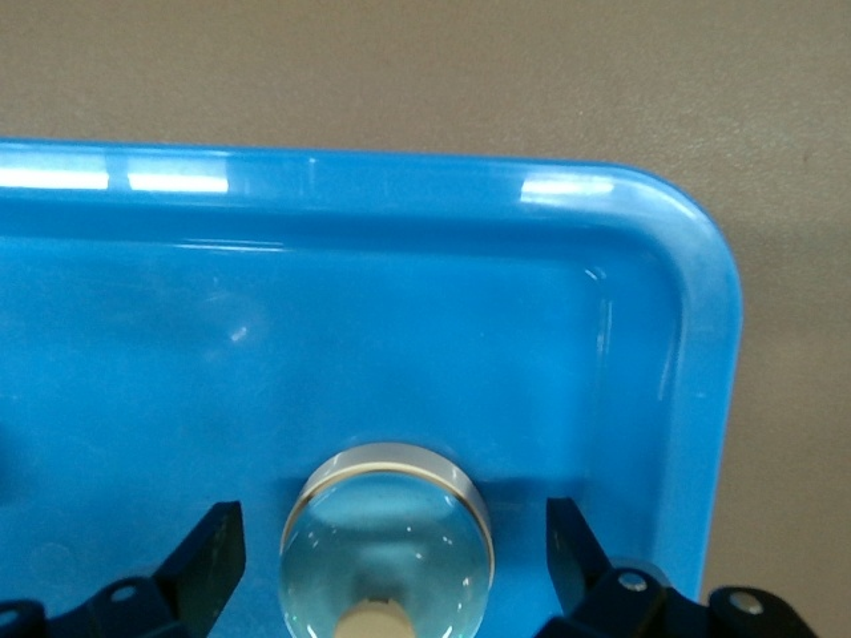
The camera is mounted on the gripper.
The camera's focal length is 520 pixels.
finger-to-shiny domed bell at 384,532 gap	1.3 inches
